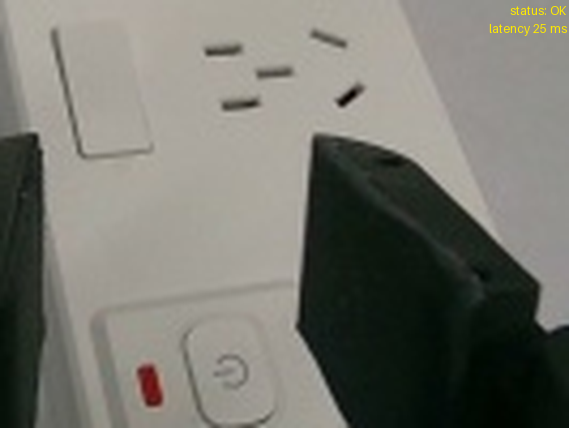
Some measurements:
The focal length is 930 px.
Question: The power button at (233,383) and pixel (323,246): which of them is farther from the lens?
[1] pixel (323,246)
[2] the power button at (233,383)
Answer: 2

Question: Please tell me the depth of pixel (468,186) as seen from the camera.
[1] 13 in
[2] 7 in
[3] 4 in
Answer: 2

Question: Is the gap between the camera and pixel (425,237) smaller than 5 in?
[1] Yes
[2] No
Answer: 1

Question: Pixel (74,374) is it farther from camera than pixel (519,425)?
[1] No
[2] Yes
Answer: 2

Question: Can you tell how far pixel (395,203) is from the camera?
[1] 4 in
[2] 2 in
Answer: 1

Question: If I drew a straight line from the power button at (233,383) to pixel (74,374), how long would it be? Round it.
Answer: 1 in.

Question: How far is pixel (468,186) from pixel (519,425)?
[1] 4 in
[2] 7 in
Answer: 1

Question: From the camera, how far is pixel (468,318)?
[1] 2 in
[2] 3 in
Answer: 2

